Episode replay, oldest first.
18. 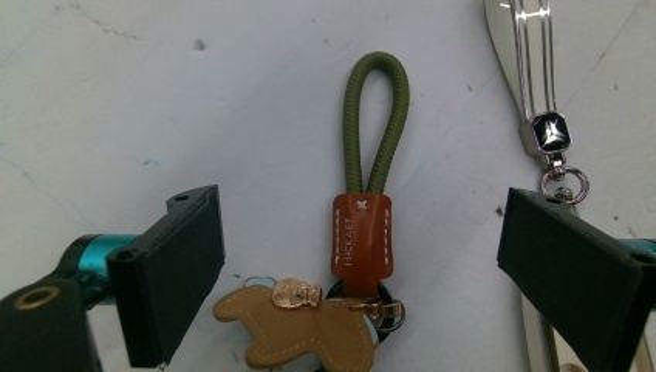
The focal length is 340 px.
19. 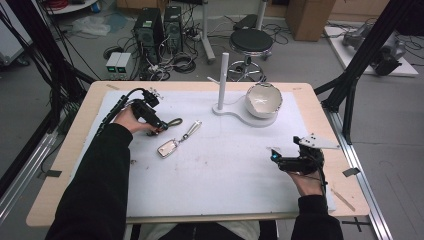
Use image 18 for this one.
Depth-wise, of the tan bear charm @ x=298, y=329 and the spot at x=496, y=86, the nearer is the tan bear charm @ x=298, y=329.
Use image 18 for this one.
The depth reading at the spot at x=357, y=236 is 0.128 meters.
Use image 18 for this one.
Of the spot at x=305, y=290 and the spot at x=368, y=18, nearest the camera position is the spot at x=305, y=290.
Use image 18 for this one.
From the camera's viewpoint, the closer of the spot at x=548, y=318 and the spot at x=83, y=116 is the spot at x=548, y=318.
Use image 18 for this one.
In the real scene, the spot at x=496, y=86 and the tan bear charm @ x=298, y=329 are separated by 0.137 meters, point to point.
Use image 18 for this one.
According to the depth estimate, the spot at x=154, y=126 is 0.148 meters from the camera.
